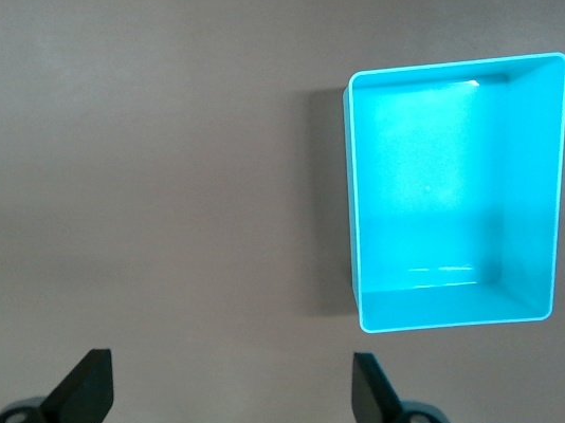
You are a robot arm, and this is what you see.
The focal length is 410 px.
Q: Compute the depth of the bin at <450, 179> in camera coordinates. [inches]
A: The depth of the bin at <450, 179> is 23.2 inches.
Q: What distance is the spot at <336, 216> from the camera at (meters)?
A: The spot at <336, 216> has a depth from the camera of 0.598 meters.
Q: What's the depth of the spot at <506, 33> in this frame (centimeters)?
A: The estimated depth of the spot at <506, 33> from the camera is 54.8 centimeters.
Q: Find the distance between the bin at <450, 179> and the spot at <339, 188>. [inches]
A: The distance separating the bin at <450, 179> and the spot at <339, 188> is roughly 6.2 inches.
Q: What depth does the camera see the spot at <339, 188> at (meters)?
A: Along the camera's viewing axis, the spot at <339, 188> is 0.589 meters out.
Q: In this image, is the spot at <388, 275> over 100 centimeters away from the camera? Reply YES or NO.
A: NO
